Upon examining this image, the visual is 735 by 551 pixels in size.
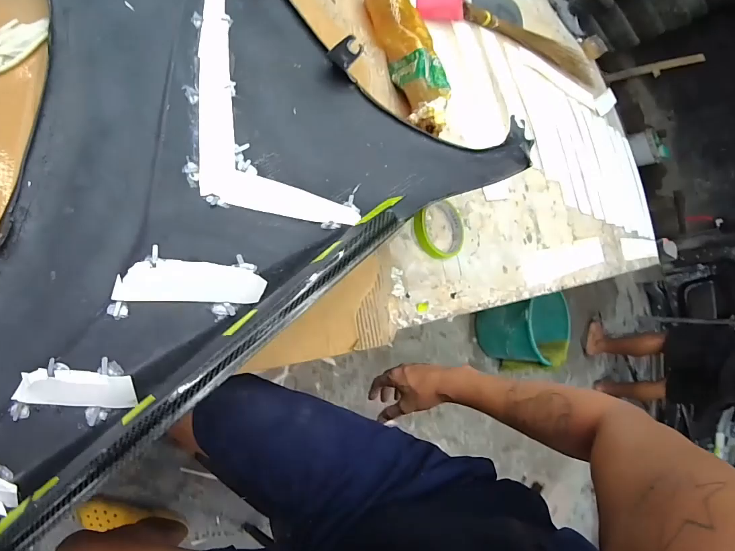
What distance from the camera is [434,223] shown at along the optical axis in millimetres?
615

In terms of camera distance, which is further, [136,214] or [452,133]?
[452,133]

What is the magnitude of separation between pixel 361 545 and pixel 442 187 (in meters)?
0.415

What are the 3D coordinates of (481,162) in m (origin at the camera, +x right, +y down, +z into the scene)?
(0.155, -0.152, 0.525)

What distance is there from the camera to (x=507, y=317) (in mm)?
1310

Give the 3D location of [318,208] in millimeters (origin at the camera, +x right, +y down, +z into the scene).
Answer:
(-51, -71, 434)

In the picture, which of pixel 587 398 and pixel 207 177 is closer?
pixel 587 398

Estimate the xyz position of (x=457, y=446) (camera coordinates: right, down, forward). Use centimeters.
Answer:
(32.1, 56.9, 129.2)

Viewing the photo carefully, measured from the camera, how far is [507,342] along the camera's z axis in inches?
51.80

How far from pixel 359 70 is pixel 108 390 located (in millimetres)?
541

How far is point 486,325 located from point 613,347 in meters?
1.030

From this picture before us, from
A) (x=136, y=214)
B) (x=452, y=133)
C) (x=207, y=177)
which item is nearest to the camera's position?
(x=136, y=214)

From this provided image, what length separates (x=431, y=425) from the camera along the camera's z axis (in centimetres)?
125.1

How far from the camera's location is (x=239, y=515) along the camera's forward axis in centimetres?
86.2

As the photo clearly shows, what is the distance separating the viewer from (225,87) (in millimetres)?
437

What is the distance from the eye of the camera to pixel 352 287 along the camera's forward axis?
1.649ft

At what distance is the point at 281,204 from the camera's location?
1.390ft

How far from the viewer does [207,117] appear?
0.428 metres

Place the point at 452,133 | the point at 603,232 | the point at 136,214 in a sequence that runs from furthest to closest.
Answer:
the point at 603,232, the point at 452,133, the point at 136,214

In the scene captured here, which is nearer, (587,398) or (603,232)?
(587,398)

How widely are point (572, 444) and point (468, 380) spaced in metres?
0.161

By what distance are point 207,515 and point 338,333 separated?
0.694m

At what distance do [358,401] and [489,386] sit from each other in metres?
0.695
